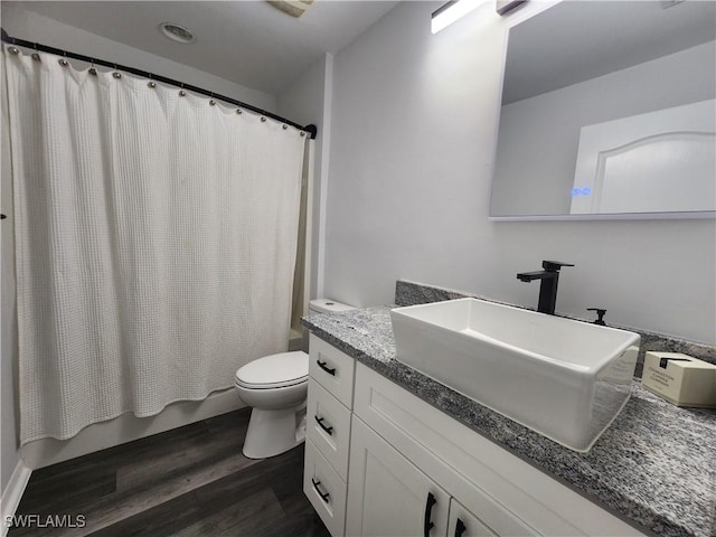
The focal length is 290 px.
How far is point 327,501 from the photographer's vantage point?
108cm

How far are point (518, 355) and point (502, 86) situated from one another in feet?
3.29

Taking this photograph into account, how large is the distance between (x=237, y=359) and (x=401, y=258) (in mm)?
1224

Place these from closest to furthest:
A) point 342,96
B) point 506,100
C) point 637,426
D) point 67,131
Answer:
point 637,426 < point 506,100 < point 67,131 < point 342,96

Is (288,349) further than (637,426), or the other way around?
(288,349)

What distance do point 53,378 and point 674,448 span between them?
2134 millimetres

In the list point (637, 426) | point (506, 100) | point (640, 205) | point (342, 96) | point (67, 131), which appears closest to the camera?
point (637, 426)

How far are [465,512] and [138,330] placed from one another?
1.64m

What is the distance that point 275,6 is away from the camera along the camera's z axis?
1.46 metres

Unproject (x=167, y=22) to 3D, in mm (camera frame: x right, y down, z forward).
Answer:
(-1061, -1366, 1635)

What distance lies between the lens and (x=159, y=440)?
1.63 m

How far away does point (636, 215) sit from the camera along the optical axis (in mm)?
804

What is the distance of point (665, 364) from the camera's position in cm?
67

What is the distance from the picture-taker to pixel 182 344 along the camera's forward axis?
166cm

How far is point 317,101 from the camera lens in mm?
1997

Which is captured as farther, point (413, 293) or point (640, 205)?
point (413, 293)

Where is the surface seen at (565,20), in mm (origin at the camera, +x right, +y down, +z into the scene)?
(667, -796, 944)

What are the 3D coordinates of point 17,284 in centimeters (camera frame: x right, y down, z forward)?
(-145, 7, 125)

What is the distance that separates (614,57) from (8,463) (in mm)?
2625

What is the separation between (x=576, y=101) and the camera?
93 cm

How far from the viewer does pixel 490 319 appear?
983 mm

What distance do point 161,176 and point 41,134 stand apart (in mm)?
435

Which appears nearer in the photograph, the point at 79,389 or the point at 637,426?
the point at 637,426
